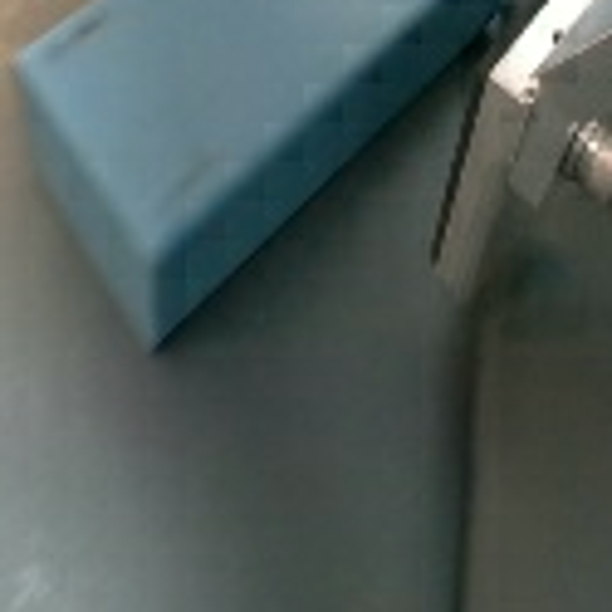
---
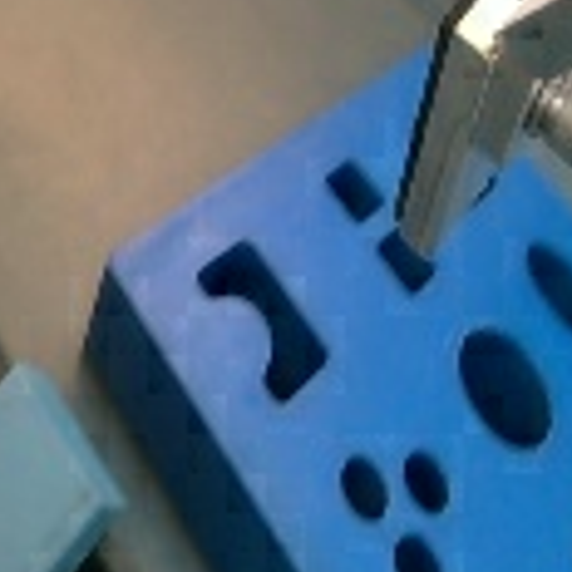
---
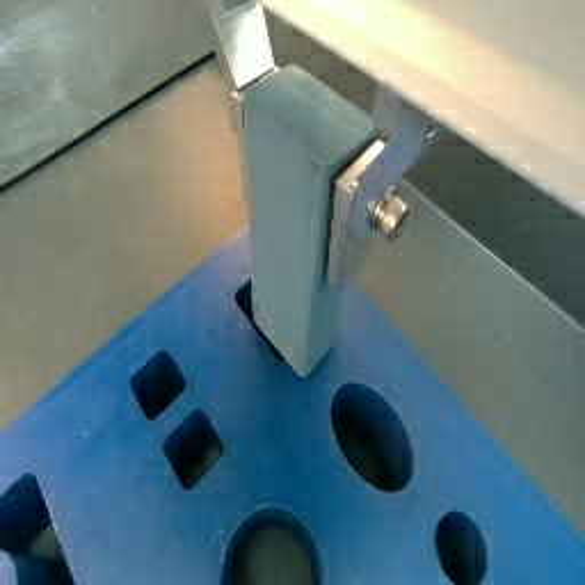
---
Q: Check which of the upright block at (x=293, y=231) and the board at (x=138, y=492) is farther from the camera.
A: The board.
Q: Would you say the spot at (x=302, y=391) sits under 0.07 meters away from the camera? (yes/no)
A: No.
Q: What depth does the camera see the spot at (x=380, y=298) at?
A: About 0.267 meters.
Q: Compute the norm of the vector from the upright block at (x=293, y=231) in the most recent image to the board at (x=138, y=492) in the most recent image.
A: About 0.114 meters.
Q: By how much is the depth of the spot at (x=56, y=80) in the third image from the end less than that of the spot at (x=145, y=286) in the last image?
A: 0.143 meters.
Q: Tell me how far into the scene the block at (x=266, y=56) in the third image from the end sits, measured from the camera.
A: About 0.133 meters.
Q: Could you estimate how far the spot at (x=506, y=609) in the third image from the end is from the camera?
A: About 0.122 meters.
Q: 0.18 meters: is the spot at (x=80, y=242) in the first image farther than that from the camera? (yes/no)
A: No.
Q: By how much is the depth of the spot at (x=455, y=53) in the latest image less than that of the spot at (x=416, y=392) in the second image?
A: 0.248 meters.
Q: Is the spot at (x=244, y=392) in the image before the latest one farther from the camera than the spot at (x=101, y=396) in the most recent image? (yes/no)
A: Yes.
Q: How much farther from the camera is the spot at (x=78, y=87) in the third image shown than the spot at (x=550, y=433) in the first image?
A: 0.192 meters.
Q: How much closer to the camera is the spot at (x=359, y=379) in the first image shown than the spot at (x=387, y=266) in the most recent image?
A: 0.138 meters.
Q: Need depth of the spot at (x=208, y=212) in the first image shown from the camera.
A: About 0.121 meters.
